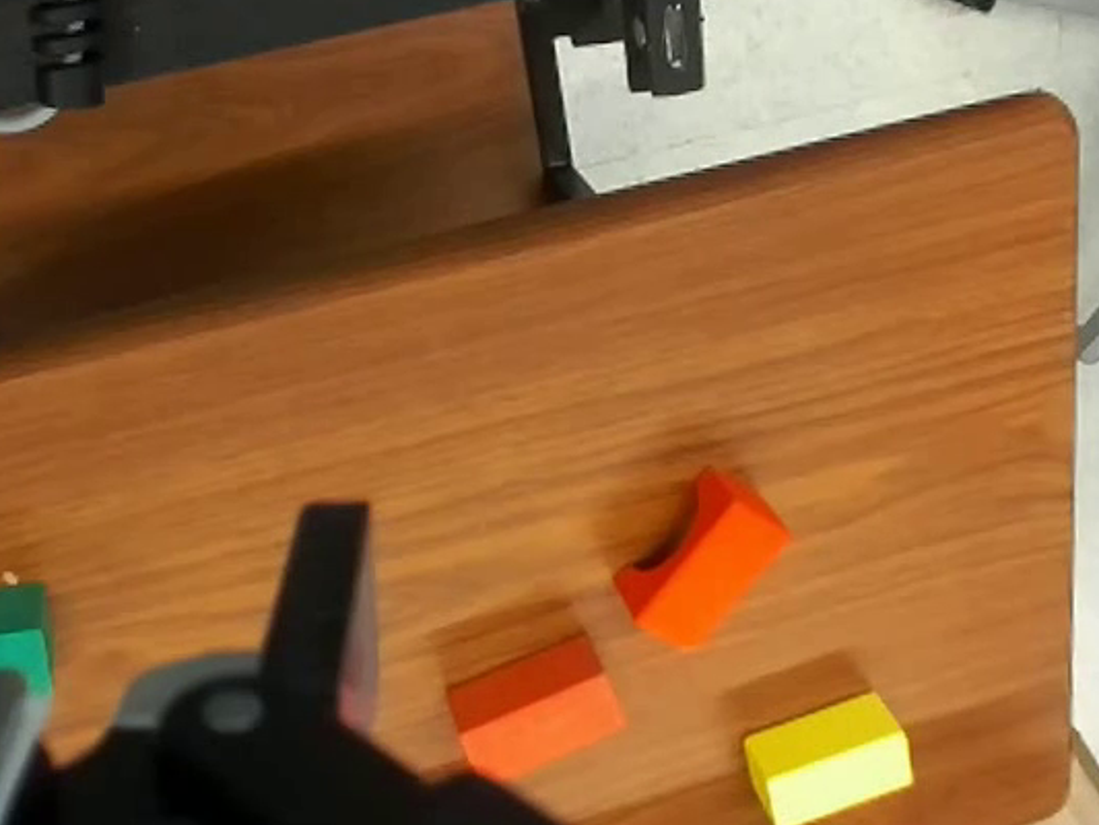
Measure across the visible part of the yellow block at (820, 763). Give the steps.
True size ~ 6.4 cm
Endpoints: (756, 787), (903, 733)
Size in the image = sqrt((903 - 756)**2 + (787 - 733)**2) = 157 px
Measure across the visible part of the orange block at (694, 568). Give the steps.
True size ~ 6.8 cm
Endpoints: (644, 630), (755, 495)
Size in the image = sqrt((755 - 644)**2 + (630 - 495)**2) = 175 px
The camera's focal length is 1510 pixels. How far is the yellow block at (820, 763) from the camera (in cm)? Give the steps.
Distance from the camera = focal length * true size / size in the image = 1510 * 6.4 / 157 = 61.6 cm
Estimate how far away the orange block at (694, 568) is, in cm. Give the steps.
Distance from the camera = focal length * true size / size in the image = 1510 * 6.8 / 175 = 58.7 cm
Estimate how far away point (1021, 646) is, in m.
0.643
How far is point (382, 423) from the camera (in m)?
0.536
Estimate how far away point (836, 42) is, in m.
1.337
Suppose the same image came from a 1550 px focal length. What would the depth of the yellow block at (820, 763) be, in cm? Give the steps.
Distance from the camera = focal length * true size / size in the image = 1550 * 6.4 / 157 = 63.2 cm
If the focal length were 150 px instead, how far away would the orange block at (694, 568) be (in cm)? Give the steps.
Distance from the camera = focal length * true size / size in the image = 150 * 6.8 / 175 = 5.8 cm
